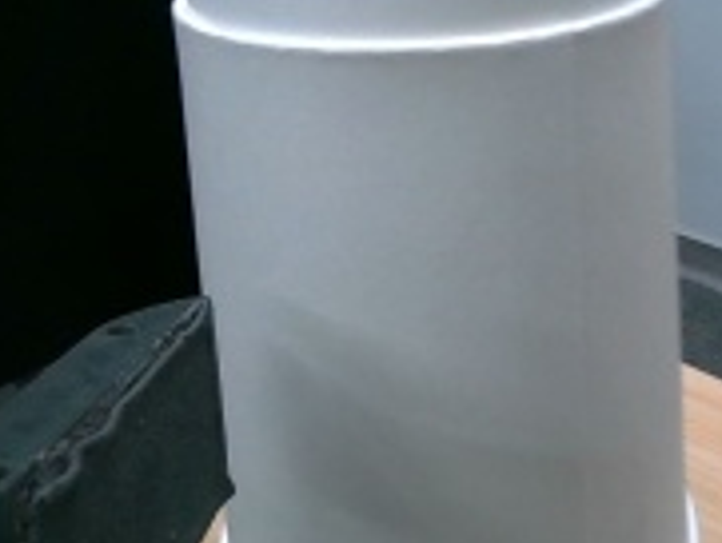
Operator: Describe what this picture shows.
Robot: A close-up of a smooth, pale cup-like object with a dark, rough-edged gripper finger beside it and parts of a light wooden surface behind.
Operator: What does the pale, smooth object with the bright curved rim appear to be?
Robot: It appears to be a white cup.
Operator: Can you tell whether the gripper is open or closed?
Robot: It can't be told for certain, because only one dark finger is clearly visible.
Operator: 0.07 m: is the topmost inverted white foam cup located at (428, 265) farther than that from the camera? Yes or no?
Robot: yes
